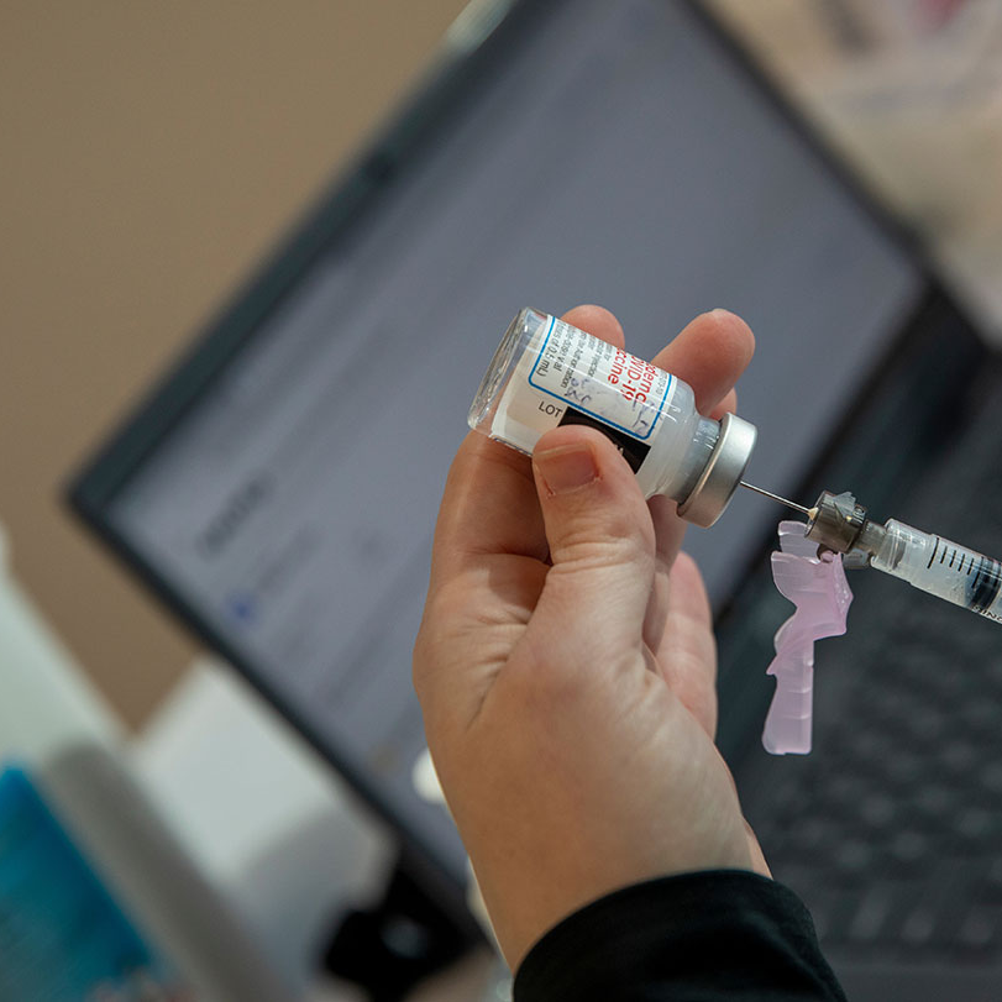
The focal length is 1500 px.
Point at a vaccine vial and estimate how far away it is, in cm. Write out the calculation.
Pixel: (613, 407)
Edge pixels: (494, 358), (743, 477)
Span in the image = sqrt((743 - 494)**2 + (477 - 358)**2) = 276 px
True span ~ 4.5 cm
Depth = focal length * true span / span in the image = 1500 * 4.5 / 276 = 24.5 cm
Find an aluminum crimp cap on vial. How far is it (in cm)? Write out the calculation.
Pixel: (720, 473)
Edge pixels: (694, 524), (746, 421)
Span in the image = sqrt((746 - 694)**2 + (524 - 421)**2) = 115 px
True span ~ 2.0 cm
Depth = focal length * true span / span in the image = 1500 * 2.0 / 115 = 26.1 cm
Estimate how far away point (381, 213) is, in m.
0.374
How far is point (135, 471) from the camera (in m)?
0.338
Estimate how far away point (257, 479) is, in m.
0.352
